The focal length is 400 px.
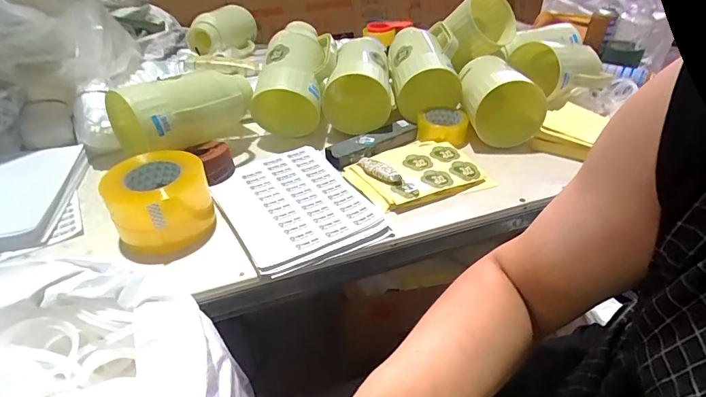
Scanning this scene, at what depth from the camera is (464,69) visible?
864 mm

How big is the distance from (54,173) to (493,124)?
88.7 centimetres

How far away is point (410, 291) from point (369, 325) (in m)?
0.118

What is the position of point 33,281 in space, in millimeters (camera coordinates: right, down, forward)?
(-334, 87, 422)

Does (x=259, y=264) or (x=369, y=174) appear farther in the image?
(x=369, y=174)

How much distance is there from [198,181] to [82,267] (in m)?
0.218

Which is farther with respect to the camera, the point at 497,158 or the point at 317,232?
the point at 497,158

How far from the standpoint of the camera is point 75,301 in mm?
404

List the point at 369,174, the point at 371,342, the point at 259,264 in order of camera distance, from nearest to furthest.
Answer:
the point at 259,264 < the point at 369,174 < the point at 371,342

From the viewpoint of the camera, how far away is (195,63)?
1.022 meters

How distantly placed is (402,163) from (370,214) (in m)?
0.154

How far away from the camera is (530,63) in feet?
3.128

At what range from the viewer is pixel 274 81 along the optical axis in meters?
0.758

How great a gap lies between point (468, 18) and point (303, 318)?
741 mm

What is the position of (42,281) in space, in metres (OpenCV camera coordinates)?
(-0.326, 0.088, 0.423)

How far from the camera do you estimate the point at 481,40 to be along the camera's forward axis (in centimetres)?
90.3

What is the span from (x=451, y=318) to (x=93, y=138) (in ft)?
2.428

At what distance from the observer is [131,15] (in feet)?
7.306

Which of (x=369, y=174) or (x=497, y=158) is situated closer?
(x=369, y=174)

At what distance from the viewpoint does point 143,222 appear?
0.557m

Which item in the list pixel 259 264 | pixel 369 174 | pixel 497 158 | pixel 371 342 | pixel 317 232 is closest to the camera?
pixel 259 264

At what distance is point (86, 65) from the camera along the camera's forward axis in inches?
36.01

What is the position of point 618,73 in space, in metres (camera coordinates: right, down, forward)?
(0.649, -0.305, 0.984)
